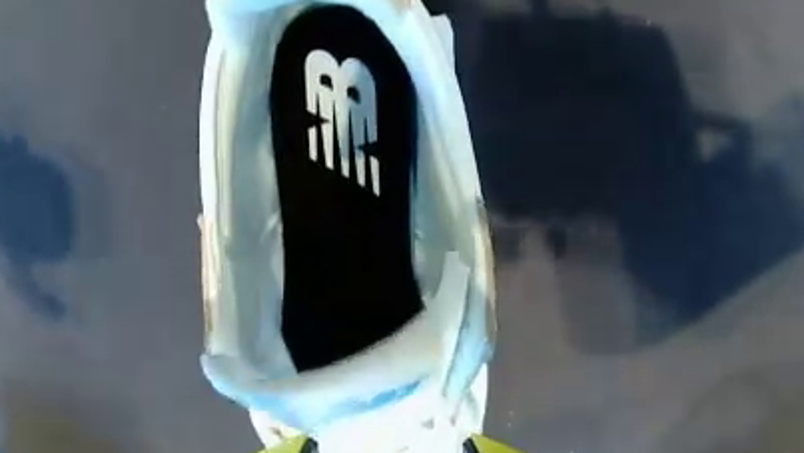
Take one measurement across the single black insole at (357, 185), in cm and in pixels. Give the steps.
Physical size ~ 5.6 cm
Endpoints: (278, 188), (412, 184)
Size in the image = sqrt((412 - 278)**2 + (188 - 184)**2) = 134 px
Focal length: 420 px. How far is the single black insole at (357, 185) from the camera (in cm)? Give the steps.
Distance from the camera = focal length * physical size / size in the image = 420 * 5.6 / 134 = 17.6 cm
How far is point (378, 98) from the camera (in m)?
0.155
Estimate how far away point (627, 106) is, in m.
0.182
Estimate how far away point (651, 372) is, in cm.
22.6
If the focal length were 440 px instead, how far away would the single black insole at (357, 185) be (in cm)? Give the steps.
Distance from the camera = focal length * physical size / size in the image = 440 * 5.6 / 134 = 18.4 cm
